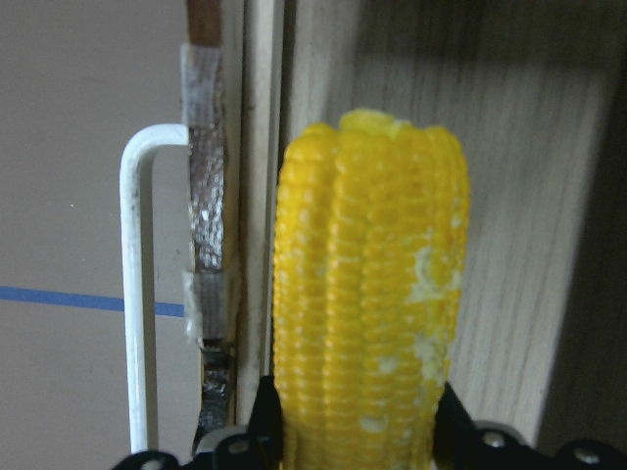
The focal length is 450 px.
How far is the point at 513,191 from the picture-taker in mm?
193

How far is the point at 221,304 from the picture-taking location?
132 mm

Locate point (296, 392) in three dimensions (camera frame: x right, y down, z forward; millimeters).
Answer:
(-6, 44, 129)

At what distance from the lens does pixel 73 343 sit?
0.338m

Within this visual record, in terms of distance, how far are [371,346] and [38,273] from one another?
11.54 inches

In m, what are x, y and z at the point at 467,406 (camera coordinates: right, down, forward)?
(0.073, 0.082, 0.219)

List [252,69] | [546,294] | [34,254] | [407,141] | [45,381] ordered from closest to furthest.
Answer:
[407,141] → [252,69] → [546,294] → [34,254] → [45,381]

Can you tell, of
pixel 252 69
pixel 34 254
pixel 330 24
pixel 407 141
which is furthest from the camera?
pixel 34 254

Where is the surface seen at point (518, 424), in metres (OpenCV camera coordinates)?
(0.098, 0.091, 0.220)

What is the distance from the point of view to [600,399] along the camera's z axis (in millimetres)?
217

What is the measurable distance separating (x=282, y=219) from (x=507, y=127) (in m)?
0.117

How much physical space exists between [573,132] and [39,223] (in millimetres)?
327

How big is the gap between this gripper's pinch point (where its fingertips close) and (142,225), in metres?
0.099

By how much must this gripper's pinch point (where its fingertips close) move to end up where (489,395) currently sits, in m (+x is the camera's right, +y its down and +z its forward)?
(0.070, 0.018, 0.057)

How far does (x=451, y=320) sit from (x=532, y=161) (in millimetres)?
98

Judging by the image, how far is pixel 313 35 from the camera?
177 millimetres

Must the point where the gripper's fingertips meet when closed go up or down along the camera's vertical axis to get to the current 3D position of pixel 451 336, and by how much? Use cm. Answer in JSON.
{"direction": "up", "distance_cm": 2.9}

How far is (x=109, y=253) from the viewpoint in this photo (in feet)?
1.057

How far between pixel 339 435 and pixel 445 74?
139 mm

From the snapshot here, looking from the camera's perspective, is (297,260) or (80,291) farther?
(80,291)

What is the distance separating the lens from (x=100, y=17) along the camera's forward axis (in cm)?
28.5

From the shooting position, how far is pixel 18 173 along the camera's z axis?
0.307 meters

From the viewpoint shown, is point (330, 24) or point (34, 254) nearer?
point (330, 24)

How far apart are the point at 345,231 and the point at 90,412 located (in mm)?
329

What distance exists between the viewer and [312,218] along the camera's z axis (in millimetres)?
116

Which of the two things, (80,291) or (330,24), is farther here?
(80,291)

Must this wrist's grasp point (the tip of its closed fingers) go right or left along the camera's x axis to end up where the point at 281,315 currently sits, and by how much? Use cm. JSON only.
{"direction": "left", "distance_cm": 2.2}
